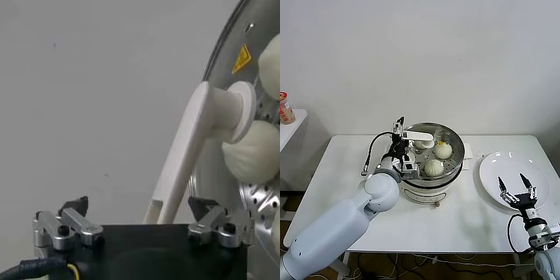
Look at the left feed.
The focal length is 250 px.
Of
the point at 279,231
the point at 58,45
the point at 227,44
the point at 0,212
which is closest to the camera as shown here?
the point at 279,231

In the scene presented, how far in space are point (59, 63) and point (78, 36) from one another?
65mm

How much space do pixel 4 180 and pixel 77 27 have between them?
1.042 ft

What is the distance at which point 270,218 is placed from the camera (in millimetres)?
287

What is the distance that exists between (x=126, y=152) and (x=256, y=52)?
0.276 meters

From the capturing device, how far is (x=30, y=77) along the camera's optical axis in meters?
0.453

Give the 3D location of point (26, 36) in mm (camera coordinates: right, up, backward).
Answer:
(-212, 192, -454)

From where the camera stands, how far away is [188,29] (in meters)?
0.527

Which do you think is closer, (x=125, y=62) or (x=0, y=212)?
(x=0, y=212)

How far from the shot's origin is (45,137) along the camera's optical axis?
17.88 inches

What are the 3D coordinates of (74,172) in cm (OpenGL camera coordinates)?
(-12.4, -6.1, -46.3)

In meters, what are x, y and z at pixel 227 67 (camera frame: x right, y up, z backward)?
(0.111, 0.092, -0.326)

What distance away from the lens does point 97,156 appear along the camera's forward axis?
0.473m

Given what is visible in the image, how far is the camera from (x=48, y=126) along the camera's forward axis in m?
0.456

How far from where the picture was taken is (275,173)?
0.949 feet

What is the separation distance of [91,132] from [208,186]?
24.0 centimetres

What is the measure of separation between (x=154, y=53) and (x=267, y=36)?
24.9 cm

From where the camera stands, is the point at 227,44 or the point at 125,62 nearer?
the point at 227,44

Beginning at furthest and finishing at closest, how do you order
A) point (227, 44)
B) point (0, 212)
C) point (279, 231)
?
point (0, 212), point (227, 44), point (279, 231)

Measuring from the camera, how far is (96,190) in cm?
47.0

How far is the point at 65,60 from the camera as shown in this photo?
46.8 centimetres

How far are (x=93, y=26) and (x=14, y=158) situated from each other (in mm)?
292

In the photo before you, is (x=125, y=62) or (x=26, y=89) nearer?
(x=26, y=89)
